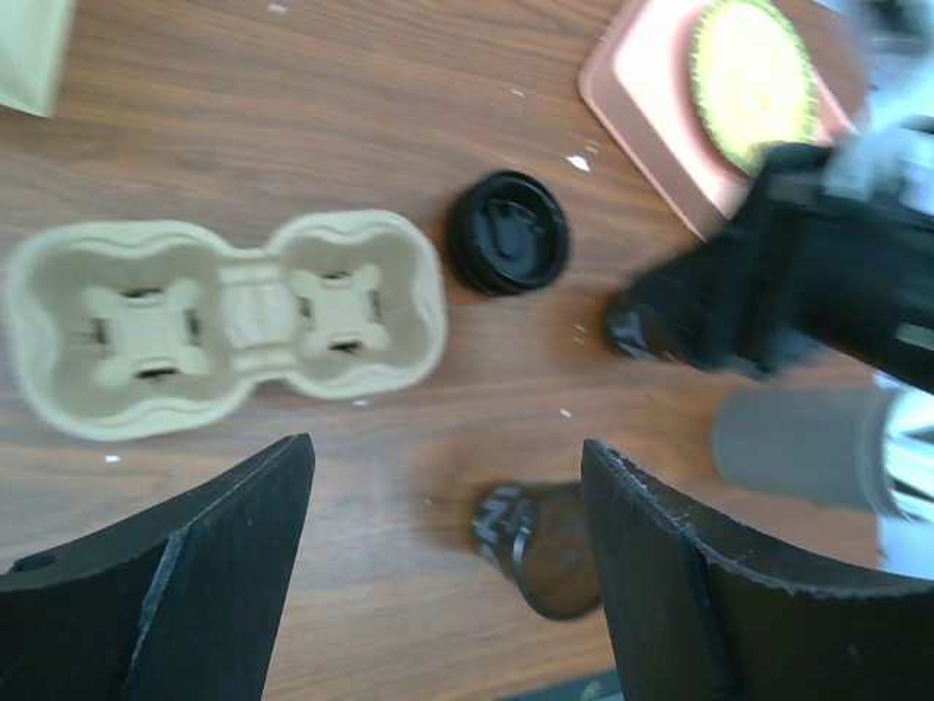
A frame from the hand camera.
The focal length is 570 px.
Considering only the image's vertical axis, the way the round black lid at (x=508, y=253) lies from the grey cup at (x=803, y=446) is up.
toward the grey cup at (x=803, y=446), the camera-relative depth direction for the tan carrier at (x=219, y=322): farther
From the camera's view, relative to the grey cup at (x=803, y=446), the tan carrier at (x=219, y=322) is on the left.
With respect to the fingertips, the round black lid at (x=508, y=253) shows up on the right side of the frame.
